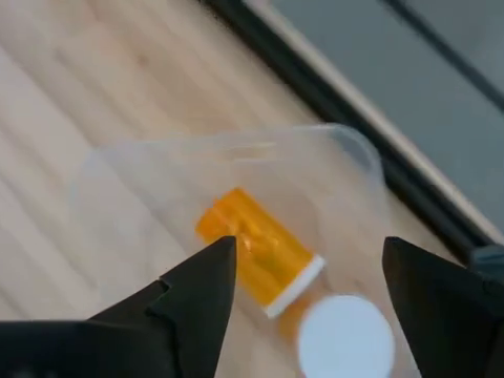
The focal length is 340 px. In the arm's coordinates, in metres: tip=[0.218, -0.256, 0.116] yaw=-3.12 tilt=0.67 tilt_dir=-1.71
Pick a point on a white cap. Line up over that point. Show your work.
White cap: at (345, 339)
Going straight down, the gripper lands at: (284, 267)
Error right in the picture ≈ 0.026 m
Error up in the picture ≈ -0.034 m
Picture right, in the arm's axes = (cos(yaw), sin(yaw)) = (cos(-3.12), sin(-3.12)) = (-1.000, -0.022)
Picture up, in the arm's axes = (-sin(yaw), cos(yaw)) = (0.022, -1.000)
Move = error right × picture right + error up × picture up = 0.026 × (-1.000, -0.022) + (-0.034) × (0.022, -1.000) = (-0.027, 0.033) m
Target = tip + move = (0.218, -0.256) + (-0.027, 0.033) = (0.191, -0.223) m
Length of the move = √((-0.027)² + 0.033²) = 0.043 m
Lined up before moving (within 0.02 m)? 0.043 ≥ 0.02, so no
